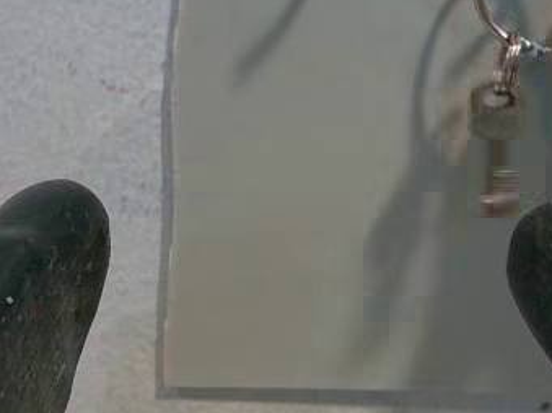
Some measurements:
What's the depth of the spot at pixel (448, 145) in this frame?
216 mm.
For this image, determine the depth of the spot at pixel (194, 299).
236 mm.
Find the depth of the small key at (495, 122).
208 mm.
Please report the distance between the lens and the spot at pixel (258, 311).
239 mm.
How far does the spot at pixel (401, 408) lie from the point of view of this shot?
256 mm.
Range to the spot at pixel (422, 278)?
235 mm.
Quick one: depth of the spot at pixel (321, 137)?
216 mm.
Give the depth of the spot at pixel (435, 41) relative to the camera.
206 mm.
